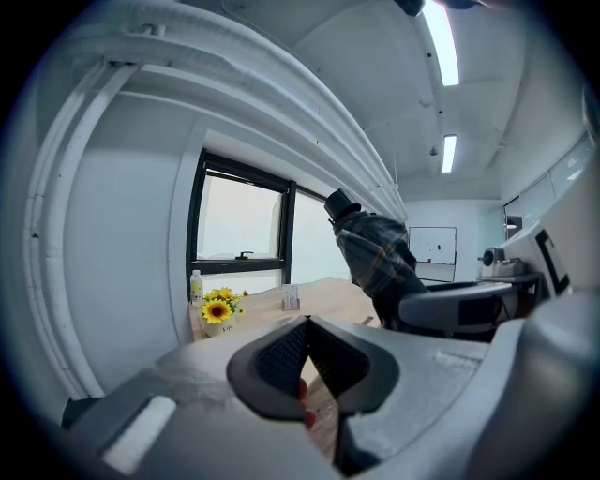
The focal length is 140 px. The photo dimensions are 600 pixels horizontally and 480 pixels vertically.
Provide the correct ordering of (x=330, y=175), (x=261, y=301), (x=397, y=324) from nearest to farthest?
(x=397, y=324), (x=261, y=301), (x=330, y=175)

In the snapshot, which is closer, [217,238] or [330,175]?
[217,238]

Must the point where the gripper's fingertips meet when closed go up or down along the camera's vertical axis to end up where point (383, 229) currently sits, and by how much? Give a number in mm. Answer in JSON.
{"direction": "up", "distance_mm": 66}

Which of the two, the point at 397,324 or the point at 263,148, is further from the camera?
the point at 263,148

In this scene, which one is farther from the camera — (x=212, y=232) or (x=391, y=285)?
(x=212, y=232)

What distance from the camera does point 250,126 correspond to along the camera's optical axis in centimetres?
82.4

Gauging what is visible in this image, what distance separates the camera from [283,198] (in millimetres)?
1426

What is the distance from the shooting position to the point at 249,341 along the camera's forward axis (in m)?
0.07

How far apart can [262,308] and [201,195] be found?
895 millimetres

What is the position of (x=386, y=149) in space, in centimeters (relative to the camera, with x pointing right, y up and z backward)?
(161.7, 177.2, -218.9)

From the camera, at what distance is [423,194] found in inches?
110.60

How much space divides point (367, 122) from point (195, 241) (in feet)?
8.78

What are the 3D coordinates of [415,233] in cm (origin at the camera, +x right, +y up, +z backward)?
(278.2, 19.4, -292.3)

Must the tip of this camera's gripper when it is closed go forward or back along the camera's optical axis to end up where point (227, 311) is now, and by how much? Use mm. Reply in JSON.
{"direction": "forward", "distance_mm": 310}

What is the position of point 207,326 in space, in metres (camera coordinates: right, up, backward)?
(-0.346, -0.311, -0.415)

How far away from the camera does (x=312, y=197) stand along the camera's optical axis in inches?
67.93

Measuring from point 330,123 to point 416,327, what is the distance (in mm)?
1264

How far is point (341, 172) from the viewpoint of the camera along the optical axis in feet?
5.05

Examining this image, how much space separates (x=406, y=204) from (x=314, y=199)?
2917 mm

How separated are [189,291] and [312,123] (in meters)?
1.46

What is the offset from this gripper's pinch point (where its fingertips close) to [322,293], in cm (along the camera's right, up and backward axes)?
(14.5, -33.2, -89.1)

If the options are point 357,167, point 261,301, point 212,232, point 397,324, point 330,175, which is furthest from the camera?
point 330,175

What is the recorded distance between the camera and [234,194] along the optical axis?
112.1 cm

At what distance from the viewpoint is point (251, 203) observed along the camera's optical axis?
1.23 metres

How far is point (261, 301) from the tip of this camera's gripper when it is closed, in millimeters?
801

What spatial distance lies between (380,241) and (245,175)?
125.8cm

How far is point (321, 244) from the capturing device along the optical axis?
1.89 m
